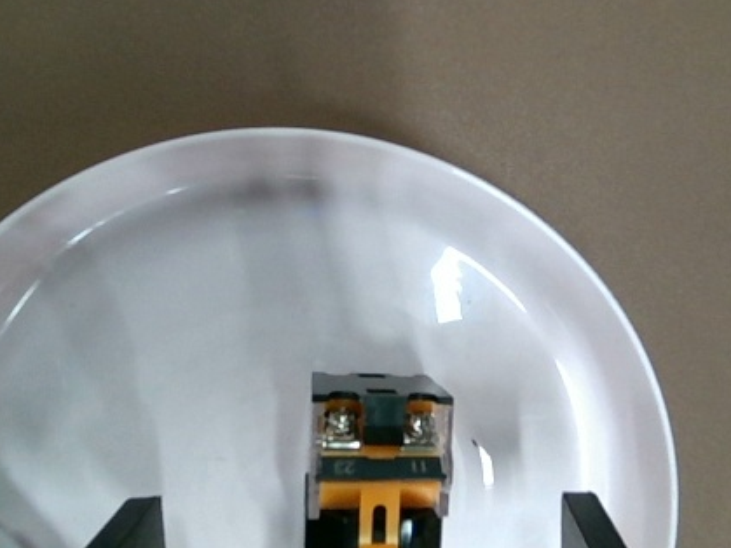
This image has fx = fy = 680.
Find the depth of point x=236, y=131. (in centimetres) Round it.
14 cm.
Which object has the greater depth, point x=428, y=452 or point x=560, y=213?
Point x=560, y=213.
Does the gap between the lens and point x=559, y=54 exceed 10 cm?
Yes.
